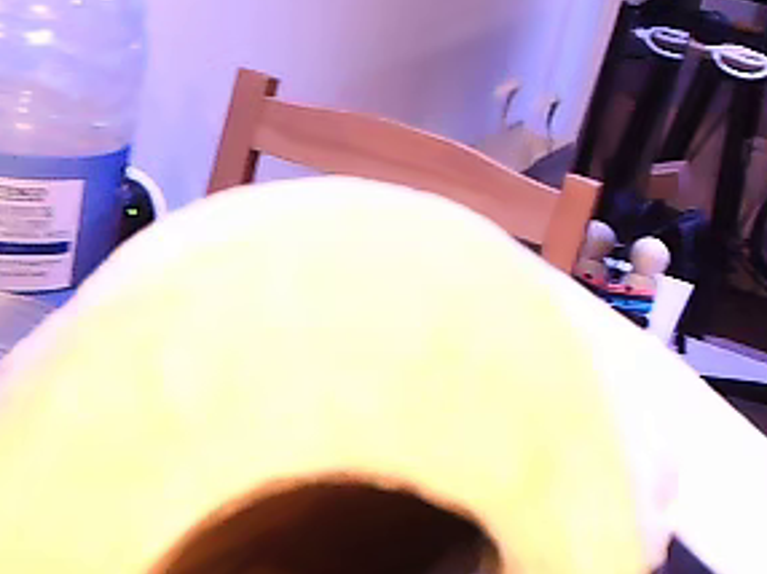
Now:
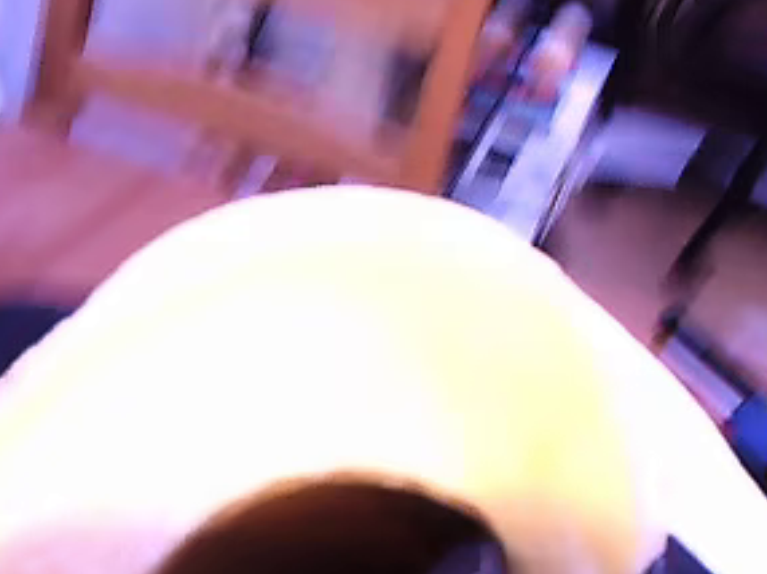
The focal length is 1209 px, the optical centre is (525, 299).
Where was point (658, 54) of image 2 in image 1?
[751, 258]
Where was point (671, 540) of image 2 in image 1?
moved
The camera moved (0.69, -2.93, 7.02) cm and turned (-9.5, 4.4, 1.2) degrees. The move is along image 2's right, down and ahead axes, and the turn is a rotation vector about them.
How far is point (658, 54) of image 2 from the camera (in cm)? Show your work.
Match in image 1: (751, 258)
Lens distortion: small
With the camera's turn undone = (751, 258) rotated by (9.5, -4.4, -1.2) degrees = (656, 52)
Disparity in x = 656 - 658 = -2 px, too small to triangulate
Estimated depth: about 242.4 cm
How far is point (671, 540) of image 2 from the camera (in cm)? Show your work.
Match in image 1: it moved, so can't triangulate
Estimated depth: about 12.0 cm
